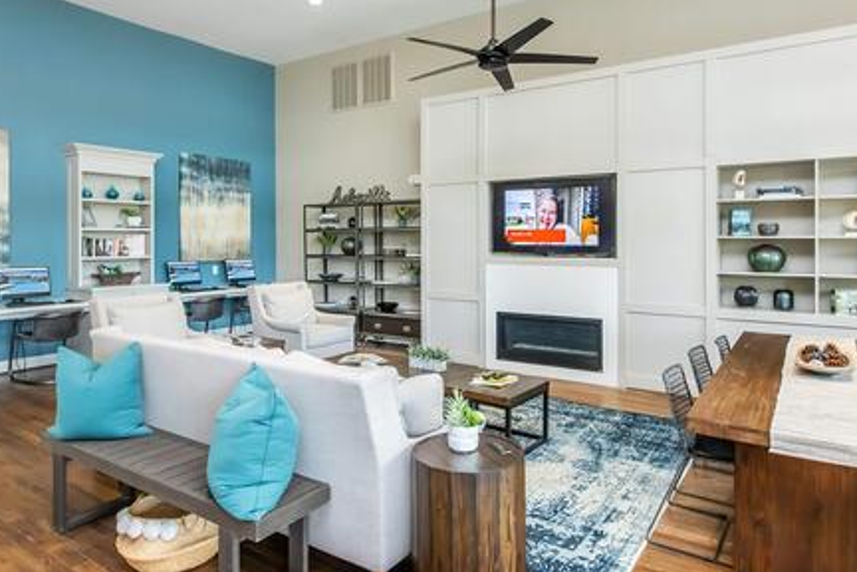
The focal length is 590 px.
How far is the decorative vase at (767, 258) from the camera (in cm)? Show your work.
Edge pixels: (747, 258), (787, 258)
Actual span ≈ 32.5 cm
Apparent span = 787 - 747 = 40 px
Depth = focal length * actual span / apparent span = 590 * 32.5 / 40 = 479.4 cm
